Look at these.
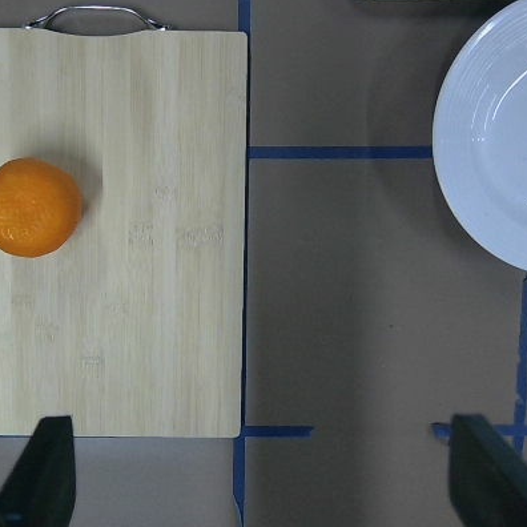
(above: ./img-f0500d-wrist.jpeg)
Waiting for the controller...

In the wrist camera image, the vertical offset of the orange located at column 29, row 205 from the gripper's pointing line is 30 mm up.
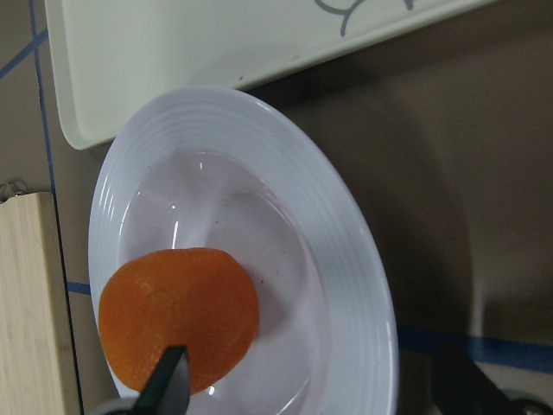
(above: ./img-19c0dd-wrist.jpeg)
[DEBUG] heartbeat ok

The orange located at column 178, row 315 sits 56 mm from the gripper's fingertips.
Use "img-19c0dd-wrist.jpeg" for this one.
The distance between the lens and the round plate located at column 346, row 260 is 149 mm.
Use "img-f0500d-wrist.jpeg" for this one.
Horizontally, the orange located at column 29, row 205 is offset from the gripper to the left.
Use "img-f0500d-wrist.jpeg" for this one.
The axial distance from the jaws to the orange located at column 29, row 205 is 275 mm.
